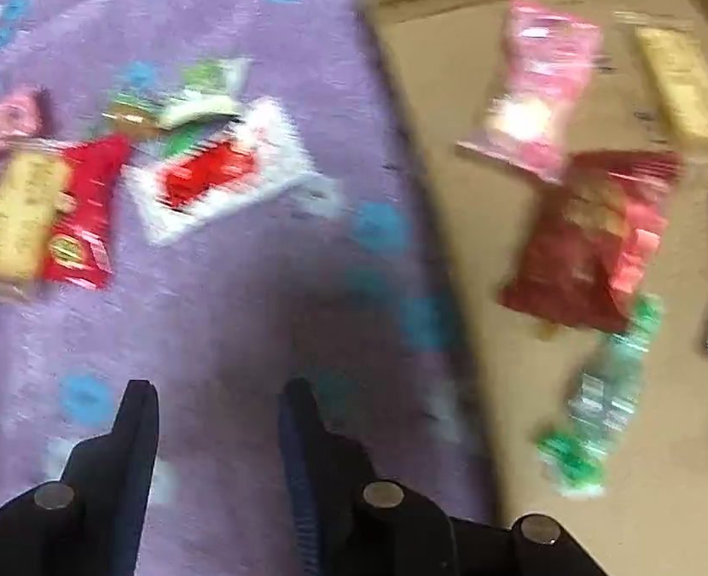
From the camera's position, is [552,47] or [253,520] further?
[552,47]

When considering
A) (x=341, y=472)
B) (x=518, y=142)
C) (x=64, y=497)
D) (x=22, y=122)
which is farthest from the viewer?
(x=22, y=122)

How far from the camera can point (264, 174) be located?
0.686 feet

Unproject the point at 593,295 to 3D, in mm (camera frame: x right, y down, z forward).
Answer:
(80, 3, 161)

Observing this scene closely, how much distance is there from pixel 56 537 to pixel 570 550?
0.262 ft

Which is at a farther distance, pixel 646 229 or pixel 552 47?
pixel 552 47

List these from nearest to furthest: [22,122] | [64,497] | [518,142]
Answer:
[64,497] → [518,142] → [22,122]

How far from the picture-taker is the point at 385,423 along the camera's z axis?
18.1 centimetres

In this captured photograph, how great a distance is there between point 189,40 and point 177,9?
0.027 meters

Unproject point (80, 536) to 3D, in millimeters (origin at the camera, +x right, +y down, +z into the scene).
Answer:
(-39, 39, 65)

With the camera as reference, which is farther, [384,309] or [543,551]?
[384,309]

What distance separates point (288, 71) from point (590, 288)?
162mm

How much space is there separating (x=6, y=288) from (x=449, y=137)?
19.8 cm

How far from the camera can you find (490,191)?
0.200m

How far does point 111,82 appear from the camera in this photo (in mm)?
238

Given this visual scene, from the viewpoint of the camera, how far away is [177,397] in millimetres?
189

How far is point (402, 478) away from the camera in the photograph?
0.175 meters

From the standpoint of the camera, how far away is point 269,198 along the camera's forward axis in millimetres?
210

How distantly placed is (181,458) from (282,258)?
3.40 inches

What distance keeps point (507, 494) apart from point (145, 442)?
0.125m

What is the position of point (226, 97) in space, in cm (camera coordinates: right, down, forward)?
(-5.0, -7.8, 19.9)

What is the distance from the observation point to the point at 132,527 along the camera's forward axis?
0.248 feet

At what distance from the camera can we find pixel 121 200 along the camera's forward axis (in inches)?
8.53
